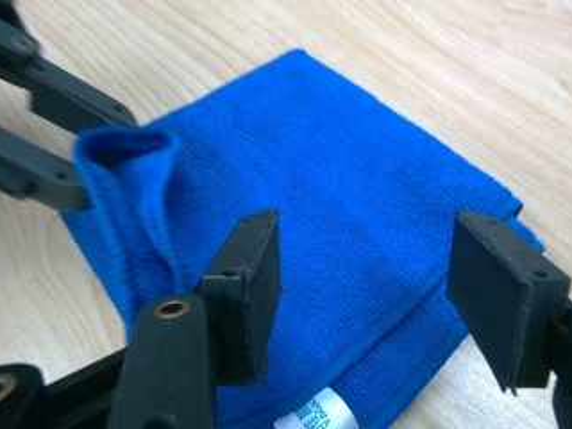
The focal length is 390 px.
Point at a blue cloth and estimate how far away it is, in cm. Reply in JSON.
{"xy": [292, 145], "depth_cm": 17.2}
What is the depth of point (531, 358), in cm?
7.2
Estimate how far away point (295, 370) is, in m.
0.128
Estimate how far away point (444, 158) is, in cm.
15.7
